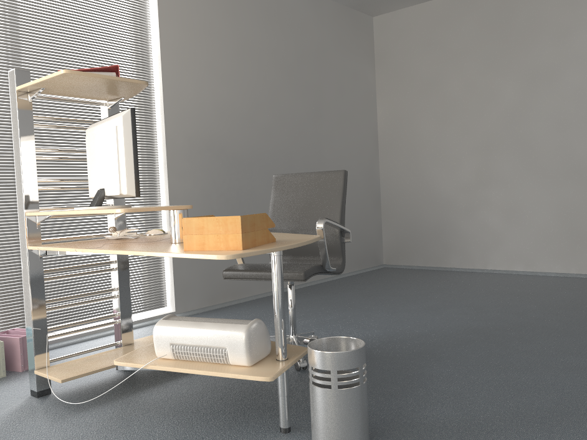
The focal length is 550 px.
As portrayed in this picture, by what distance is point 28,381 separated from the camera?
9.65 ft

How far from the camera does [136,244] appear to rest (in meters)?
2.36

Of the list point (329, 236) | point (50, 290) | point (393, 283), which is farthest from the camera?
point (393, 283)

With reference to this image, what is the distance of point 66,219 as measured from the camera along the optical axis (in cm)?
375

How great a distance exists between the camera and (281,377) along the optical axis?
2107 millimetres

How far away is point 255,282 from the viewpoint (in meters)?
5.02

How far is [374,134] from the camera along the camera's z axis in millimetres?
6552

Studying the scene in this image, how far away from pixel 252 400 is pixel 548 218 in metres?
4.07

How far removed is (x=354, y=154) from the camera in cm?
624

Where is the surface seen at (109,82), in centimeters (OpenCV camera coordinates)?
(-83, -62, 251)

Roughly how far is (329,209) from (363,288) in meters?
2.19

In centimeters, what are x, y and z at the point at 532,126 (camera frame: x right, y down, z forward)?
(238, -93, 546)

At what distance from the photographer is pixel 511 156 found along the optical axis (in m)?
5.61

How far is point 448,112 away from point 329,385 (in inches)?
181

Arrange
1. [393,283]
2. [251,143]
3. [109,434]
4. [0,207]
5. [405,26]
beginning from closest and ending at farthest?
1. [109,434]
2. [0,207]
3. [251,143]
4. [393,283]
5. [405,26]

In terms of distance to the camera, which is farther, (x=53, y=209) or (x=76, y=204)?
(x=76, y=204)

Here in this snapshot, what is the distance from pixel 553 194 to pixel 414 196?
1.51 m

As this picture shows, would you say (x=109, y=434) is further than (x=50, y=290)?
No

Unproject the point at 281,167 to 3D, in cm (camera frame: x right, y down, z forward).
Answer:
(-11, -50, 530)

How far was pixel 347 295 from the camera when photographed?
4939 millimetres

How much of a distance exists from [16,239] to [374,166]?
164 inches

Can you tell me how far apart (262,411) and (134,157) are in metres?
1.20

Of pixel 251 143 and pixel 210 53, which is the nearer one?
pixel 210 53
